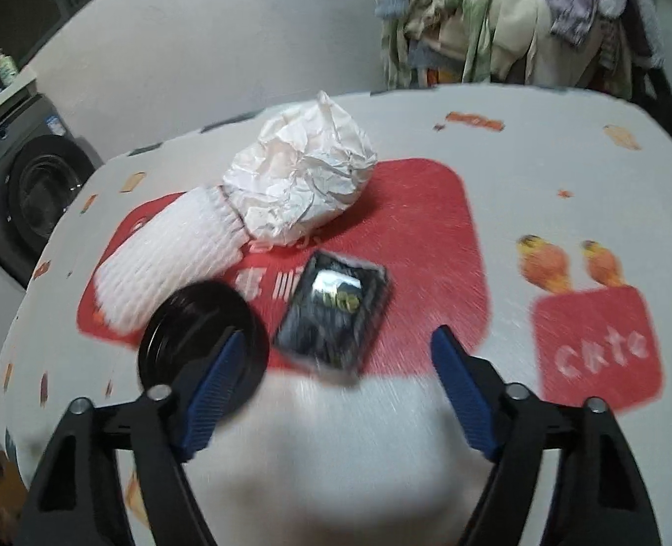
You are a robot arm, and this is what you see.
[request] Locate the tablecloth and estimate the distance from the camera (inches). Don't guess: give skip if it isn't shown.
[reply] x=561, y=145, 8.3 inches
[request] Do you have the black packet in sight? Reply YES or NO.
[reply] YES
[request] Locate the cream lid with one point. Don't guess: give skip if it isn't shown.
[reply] skip
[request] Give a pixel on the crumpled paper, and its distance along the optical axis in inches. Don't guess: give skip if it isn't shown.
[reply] x=299, y=179, 8.3 inches
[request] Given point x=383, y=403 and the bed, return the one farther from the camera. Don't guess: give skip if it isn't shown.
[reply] skip
